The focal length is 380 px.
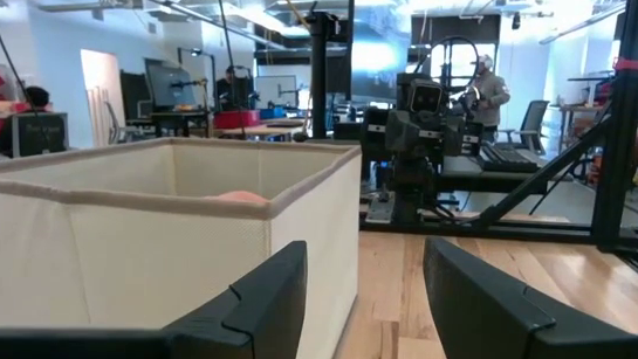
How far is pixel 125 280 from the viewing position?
0.251 metres

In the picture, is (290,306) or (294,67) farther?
(294,67)

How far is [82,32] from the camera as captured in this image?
5402 mm

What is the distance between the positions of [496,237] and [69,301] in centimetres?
73.9

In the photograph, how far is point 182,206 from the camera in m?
0.228

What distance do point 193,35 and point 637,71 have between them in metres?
5.994

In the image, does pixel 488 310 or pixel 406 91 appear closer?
pixel 488 310

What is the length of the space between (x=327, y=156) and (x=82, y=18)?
6.306 metres

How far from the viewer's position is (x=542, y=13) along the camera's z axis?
4942 mm

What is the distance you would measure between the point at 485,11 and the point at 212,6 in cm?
379.7

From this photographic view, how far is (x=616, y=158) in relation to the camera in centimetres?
68.6

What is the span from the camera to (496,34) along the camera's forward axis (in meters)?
5.069

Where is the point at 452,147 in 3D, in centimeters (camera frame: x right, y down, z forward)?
(21.9, -5.1, 61.3)

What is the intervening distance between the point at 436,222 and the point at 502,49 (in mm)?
5229

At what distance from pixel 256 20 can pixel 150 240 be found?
557.3 cm

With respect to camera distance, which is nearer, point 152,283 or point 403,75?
point 152,283

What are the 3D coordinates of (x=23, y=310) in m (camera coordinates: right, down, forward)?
(-0.218, 0.097, 0.283)

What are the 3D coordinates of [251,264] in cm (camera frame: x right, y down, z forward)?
(-4.1, 5.1, 22.8)

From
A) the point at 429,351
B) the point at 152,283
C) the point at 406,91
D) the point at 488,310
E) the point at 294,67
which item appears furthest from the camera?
the point at 294,67

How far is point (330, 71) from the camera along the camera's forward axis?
1108 millimetres

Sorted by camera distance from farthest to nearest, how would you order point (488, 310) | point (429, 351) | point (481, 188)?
point (481, 188), point (429, 351), point (488, 310)

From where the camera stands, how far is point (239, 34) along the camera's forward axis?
17.716ft

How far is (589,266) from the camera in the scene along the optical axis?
63.7cm
